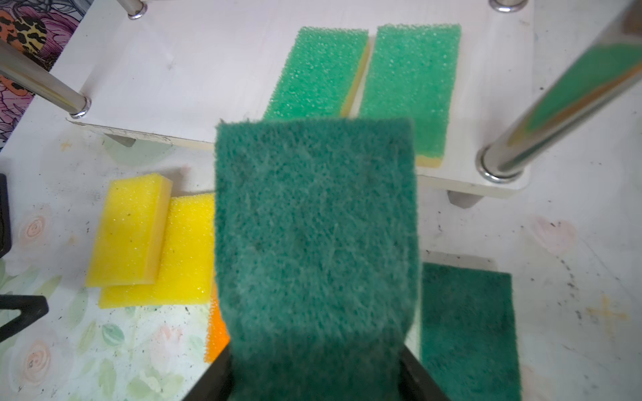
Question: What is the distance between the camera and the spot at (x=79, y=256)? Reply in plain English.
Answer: Its depth is about 30.2 centimeters.

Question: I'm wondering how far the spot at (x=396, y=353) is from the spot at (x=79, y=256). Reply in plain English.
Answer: I get 41.4 centimeters.

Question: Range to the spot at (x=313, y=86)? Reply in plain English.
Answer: About 19.6 centimeters from the camera.

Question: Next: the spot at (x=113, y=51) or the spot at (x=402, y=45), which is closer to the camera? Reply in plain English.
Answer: The spot at (x=402, y=45) is closest.

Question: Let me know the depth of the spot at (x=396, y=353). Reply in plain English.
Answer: It's about 6.8 centimeters away.

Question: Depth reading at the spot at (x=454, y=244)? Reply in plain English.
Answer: The spot at (x=454, y=244) sits about 21.7 centimeters away.

